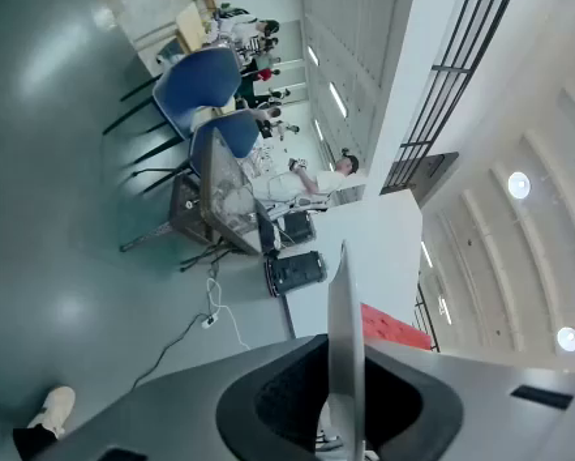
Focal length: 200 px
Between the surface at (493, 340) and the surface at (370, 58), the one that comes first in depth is the surface at (370, 58).
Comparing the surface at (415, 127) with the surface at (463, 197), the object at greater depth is the surface at (463, 197).
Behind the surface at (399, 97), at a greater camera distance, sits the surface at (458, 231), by 3.39 meters.
